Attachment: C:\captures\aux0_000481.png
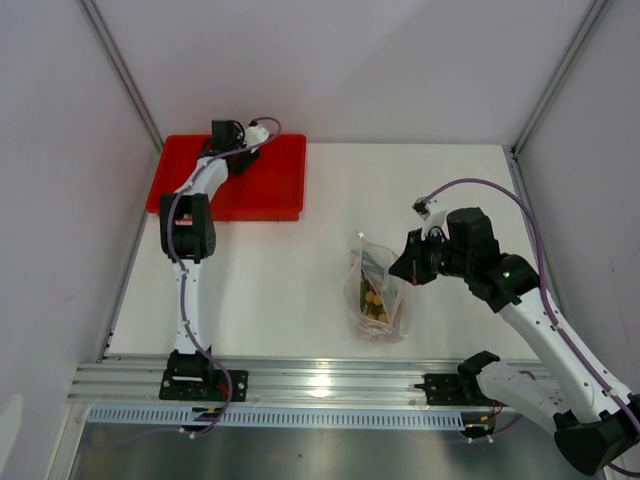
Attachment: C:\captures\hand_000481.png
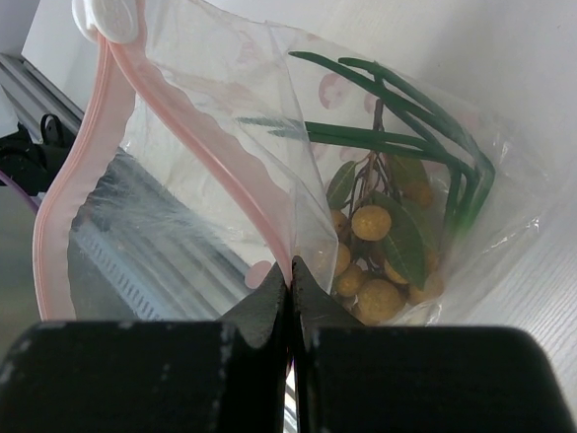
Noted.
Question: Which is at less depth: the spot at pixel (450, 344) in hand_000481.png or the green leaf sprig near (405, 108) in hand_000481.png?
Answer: the spot at pixel (450, 344) in hand_000481.png

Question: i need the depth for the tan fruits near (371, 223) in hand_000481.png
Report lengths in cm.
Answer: 33.4 cm

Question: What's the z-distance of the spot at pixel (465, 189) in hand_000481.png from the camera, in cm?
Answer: 33.5 cm

